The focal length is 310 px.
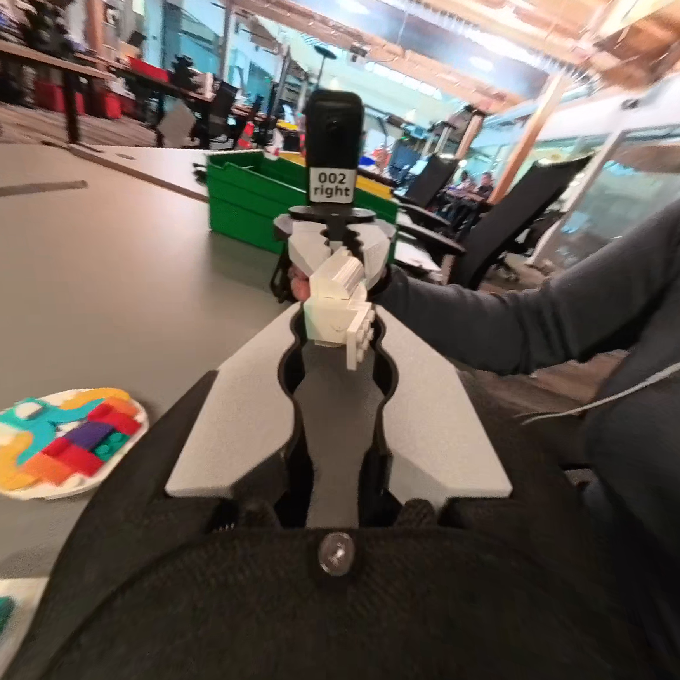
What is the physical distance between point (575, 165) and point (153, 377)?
1.130 metres

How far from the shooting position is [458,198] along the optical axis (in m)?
4.646

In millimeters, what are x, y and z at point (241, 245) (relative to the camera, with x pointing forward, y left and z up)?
(468, 149, 143)

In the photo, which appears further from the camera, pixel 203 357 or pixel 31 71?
pixel 31 71

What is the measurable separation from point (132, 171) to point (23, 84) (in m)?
5.089

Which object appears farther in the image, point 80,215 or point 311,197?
point 80,215

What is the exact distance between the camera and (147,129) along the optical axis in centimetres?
489.9

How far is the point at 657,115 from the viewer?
13.938ft

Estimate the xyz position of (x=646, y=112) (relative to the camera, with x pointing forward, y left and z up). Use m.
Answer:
(4.436, -4.350, 3.244)

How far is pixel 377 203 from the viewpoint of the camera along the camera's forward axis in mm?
604

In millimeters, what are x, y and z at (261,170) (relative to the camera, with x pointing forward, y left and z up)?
(601, 153, 327)

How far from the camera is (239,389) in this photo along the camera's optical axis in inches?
3.45

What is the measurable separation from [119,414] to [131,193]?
47.9 cm

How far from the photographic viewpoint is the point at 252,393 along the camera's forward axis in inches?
3.38

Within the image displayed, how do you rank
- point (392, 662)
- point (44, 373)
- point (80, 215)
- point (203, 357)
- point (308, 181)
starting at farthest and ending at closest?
point (80, 215), point (308, 181), point (203, 357), point (44, 373), point (392, 662)

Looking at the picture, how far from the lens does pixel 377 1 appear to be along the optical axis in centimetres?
459.5

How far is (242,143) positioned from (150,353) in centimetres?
384.4

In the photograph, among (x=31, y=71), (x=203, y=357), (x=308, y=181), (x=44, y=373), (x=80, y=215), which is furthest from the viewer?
(x=31, y=71)

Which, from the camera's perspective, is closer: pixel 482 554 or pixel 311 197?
pixel 482 554

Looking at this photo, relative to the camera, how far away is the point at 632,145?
15.421 feet

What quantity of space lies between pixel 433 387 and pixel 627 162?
22.447 feet

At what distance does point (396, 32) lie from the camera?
4.798m

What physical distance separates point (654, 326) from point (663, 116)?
6343 millimetres
